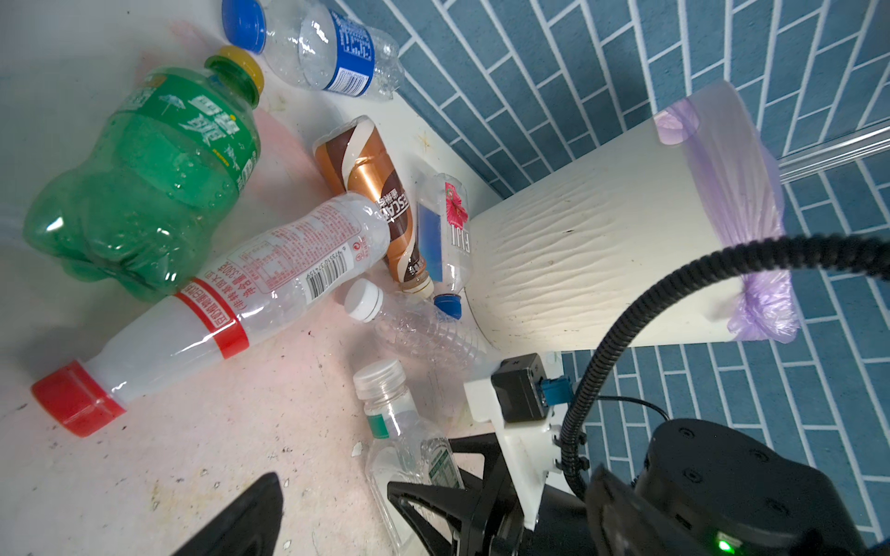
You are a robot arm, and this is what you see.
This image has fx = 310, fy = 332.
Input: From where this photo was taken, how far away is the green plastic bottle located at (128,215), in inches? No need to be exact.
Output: About 6 in.
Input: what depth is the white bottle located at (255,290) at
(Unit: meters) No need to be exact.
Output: Roughly 0.18 m.
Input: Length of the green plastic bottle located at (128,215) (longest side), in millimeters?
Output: It measures roughly 158 mm.
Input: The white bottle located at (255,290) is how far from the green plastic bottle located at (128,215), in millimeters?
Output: roughly 60 mm
